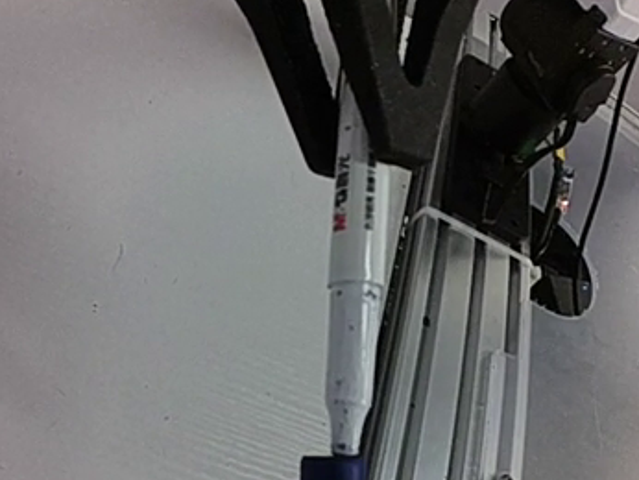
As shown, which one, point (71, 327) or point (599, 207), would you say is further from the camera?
point (599, 207)

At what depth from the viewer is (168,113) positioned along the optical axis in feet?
1.250

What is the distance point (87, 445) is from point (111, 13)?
0.985 feet

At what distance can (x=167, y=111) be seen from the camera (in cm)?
38.1

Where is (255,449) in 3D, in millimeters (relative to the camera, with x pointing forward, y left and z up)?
(286, 31, -99)

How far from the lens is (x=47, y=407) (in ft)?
0.837

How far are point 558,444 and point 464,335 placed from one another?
0.090m

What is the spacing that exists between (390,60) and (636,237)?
0.492m

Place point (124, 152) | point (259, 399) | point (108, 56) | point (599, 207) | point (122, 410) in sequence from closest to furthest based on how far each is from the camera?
point (122, 410) → point (259, 399) → point (124, 152) → point (108, 56) → point (599, 207)

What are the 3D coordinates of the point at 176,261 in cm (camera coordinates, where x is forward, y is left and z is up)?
(32.5, 7.5, -1.1)

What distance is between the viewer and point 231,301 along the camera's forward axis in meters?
0.326

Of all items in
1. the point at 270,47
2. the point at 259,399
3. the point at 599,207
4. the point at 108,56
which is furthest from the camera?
the point at 599,207

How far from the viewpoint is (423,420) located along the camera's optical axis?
0.321 meters

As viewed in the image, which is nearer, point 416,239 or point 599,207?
point 416,239

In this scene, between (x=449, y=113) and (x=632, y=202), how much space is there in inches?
8.46

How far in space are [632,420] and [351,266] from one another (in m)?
0.373

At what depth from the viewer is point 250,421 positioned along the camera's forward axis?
29.3 centimetres

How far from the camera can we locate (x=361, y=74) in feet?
0.360

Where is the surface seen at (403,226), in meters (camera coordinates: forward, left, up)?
(0.408, -0.055, 0.009)

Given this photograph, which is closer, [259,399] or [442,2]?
[442,2]

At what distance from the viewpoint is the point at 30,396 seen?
0.255 meters

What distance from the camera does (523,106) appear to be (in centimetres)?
43.1

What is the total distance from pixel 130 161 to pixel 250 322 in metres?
0.116
